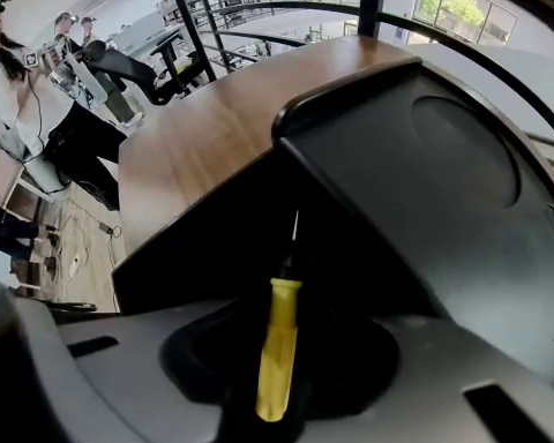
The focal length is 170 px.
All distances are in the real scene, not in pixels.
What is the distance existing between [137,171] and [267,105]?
0.193 meters

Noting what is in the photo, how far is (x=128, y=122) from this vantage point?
176.7cm

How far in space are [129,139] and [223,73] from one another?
79.83 inches

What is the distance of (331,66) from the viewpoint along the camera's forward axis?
220 mm

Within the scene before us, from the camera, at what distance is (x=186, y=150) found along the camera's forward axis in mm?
188

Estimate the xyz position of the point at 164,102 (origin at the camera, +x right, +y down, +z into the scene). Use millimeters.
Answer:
(-1033, -1058, 1227)

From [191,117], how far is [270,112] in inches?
4.94

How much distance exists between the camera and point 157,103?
1.204 meters

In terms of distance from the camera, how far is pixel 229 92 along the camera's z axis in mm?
228

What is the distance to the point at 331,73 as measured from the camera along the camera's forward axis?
0.211 m

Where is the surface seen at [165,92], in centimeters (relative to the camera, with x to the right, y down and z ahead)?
(-96.9, -107.9, 113.3)

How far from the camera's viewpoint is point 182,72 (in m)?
1.028

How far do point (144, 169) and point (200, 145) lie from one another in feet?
0.280

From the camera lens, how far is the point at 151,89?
108.0 cm
